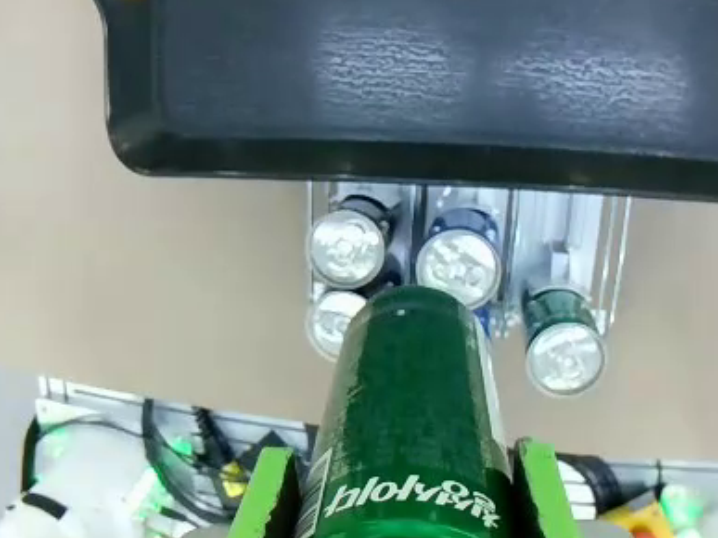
<question>Between the can at (x=407, y=455) and point (x=674, y=308), what's the distance (cm)?</question>
<answer>about 48.0 centimeters</answer>
<question>Roughly how far is point (x=685, y=281) from point (x=379, y=409) in the actual scene (cm)?</question>
<answer>about 46.2 centimeters</answer>
<question>hey which is further back, point (x=501, y=310) or the can at (x=407, y=455)</question>
<answer>point (x=501, y=310)</answer>
